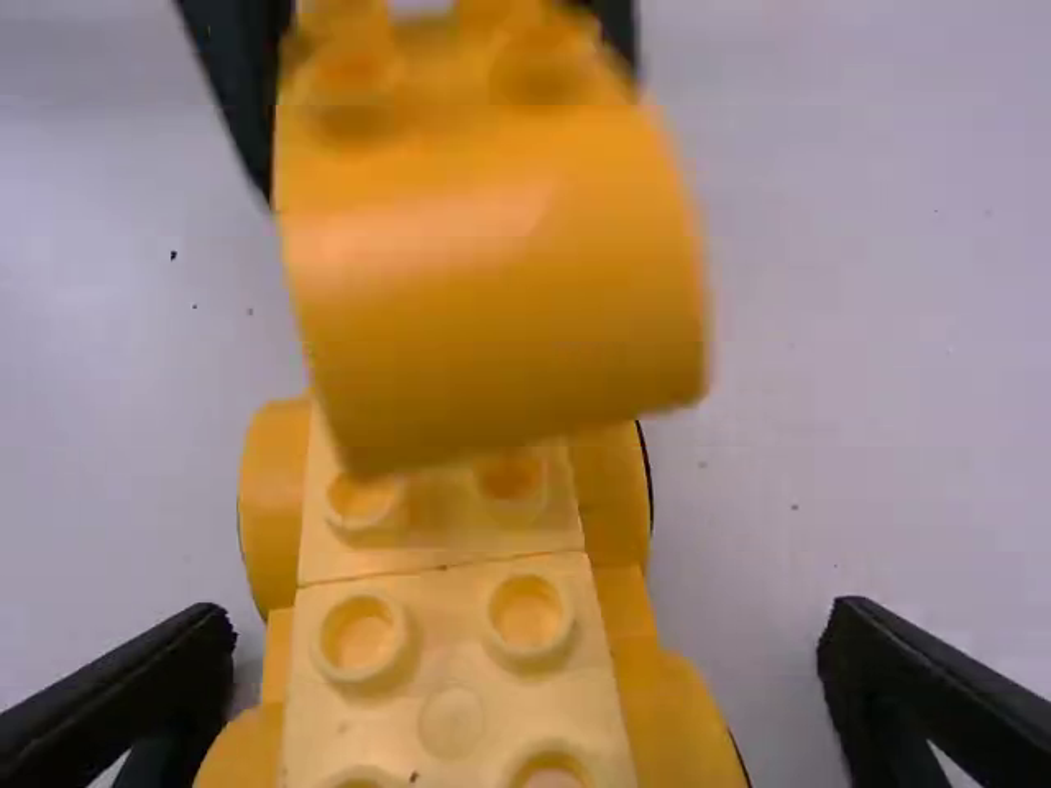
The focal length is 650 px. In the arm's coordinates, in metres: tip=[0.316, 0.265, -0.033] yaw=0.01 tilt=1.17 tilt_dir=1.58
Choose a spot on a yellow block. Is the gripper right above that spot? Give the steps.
Yellow block: pixel (486, 217)
Where the gripper would land: (532, 637)
Gap right in the image ~ -0.003 m
Gap up in the image ~ 0.009 m
Image right, in the arm's axes = (cos(yaw), sin(yaw)) = (cos(0.01), sin(0.01)) = (1.000, 0.010)
Image up, in the arm's axes = (-sin(yaw), cos(yaw)) = (-0.010, 1.000)
Move = gap right * image right + gap up * image up = -0.003 * (1.000, 0.010) + 0.009 * (-0.010, 1.000) = (-0.003, 0.009) m
New position = tip + move = (0.316, 0.265) + (-0.003, 0.009) = (0.313, 0.274) m
Distance to move = sqrt((-0.003)**2 + 0.009**2) = 0.009 m
Lined up (within 0.02 m)? 0.009 < 0.02, so yes
